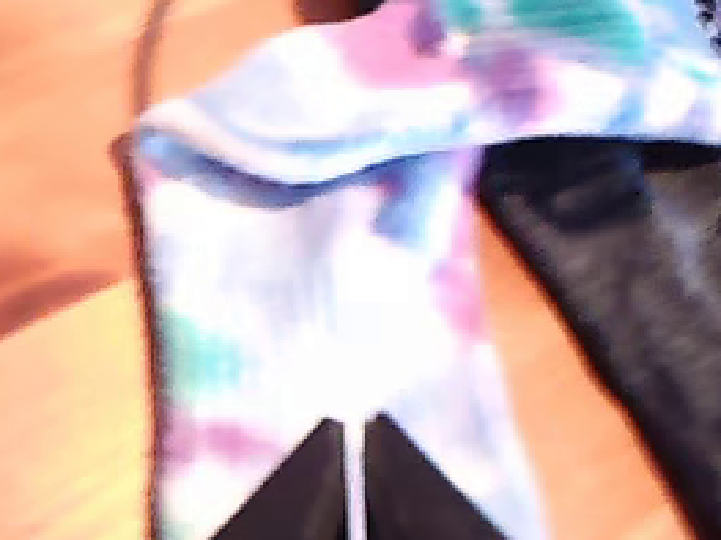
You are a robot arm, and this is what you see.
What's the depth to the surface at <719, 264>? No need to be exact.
275 millimetres

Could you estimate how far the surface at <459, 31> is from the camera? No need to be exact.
262 millimetres

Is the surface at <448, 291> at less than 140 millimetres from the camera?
No

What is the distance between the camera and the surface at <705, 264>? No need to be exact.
275 millimetres

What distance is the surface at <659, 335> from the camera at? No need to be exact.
266 millimetres

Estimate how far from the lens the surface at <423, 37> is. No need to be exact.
260 millimetres

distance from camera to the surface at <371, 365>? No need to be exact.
243 millimetres

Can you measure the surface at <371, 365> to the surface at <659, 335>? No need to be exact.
65 millimetres

